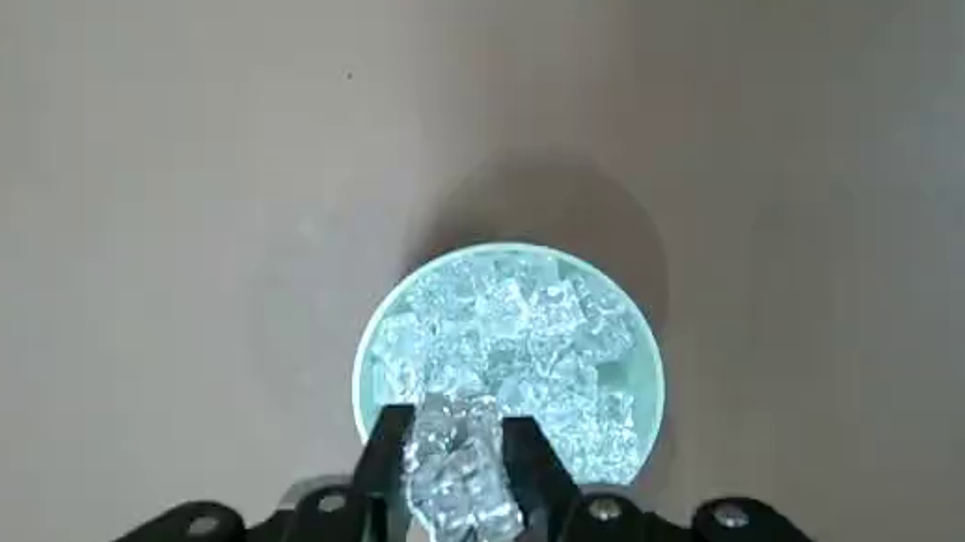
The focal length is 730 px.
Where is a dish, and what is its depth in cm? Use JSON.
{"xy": [645, 354], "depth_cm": 31.4}
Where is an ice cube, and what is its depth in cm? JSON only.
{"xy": [453, 487], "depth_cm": 13.4}
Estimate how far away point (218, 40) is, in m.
0.339
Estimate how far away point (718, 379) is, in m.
0.367
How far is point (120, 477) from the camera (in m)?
0.374
